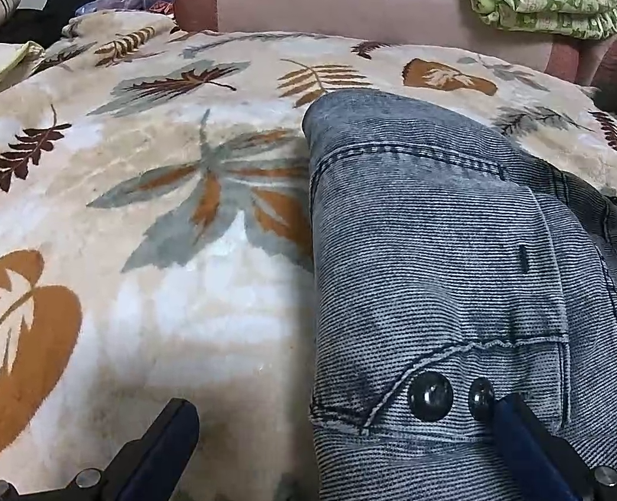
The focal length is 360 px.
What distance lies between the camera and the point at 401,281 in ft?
0.357

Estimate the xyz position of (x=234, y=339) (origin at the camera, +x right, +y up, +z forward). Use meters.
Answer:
(-0.029, -0.034, 0.137)

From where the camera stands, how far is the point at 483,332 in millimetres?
101

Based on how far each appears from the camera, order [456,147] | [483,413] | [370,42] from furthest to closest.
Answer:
[370,42] → [456,147] → [483,413]

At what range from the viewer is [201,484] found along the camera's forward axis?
0.323ft

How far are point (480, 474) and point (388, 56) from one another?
0.479m

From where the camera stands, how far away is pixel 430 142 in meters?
0.149

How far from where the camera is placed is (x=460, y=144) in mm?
151

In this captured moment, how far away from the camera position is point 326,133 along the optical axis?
162 mm

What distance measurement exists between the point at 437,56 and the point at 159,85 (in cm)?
39.5

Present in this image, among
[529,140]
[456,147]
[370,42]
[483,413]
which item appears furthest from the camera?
[370,42]

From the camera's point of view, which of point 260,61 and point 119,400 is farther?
point 260,61

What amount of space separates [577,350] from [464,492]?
0.067m

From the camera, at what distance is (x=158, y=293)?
15.0cm

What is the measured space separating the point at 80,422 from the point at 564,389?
17.6cm

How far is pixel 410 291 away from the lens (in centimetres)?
10.6

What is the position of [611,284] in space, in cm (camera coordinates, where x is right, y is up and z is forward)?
(13.3, -1.0, 11.8)

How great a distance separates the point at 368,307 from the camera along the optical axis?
0.347ft

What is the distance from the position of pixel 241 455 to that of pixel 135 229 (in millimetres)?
127

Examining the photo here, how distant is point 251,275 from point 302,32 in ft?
1.804

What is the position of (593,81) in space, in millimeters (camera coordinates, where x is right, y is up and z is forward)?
(588, 396, 538)

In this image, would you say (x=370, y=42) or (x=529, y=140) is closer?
(x=529, y=140)

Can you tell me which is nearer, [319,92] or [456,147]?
[456,147]
